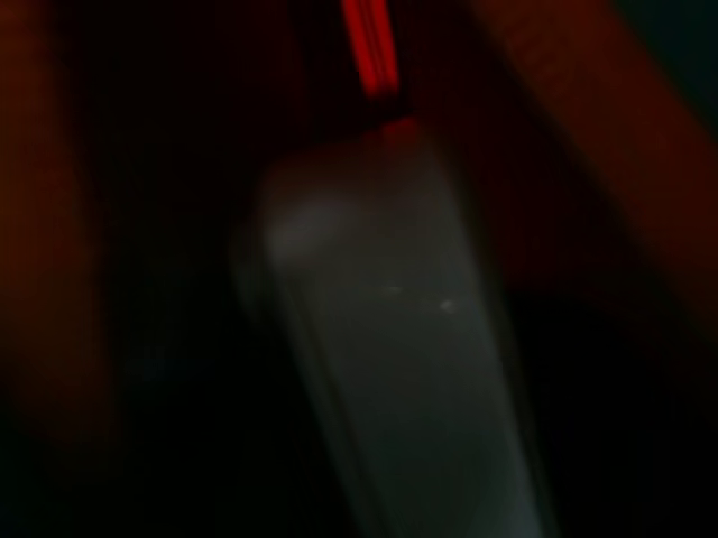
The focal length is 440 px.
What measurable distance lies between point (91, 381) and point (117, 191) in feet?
0.119

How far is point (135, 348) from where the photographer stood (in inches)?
3.05

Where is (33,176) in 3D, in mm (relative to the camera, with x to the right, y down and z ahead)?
(-57, -16, 76)

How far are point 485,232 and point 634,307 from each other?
0.134 ft

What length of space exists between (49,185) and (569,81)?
82mm

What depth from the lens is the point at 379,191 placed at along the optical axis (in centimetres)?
5.5

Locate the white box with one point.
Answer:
(387,360)

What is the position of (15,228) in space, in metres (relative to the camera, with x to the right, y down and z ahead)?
(-0.057, -0.007, 0.073)

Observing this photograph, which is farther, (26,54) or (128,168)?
(128,168)

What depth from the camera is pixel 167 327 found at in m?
0.081

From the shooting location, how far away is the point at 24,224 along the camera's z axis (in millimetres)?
73

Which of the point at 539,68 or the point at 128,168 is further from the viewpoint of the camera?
the point at 128,168

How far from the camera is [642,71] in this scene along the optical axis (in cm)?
7.1

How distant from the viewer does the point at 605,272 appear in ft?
0.277

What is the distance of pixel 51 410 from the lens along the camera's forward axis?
6.9 centimetres

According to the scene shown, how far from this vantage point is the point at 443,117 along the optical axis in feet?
0.322

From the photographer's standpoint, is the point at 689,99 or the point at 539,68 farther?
the point at 689,99
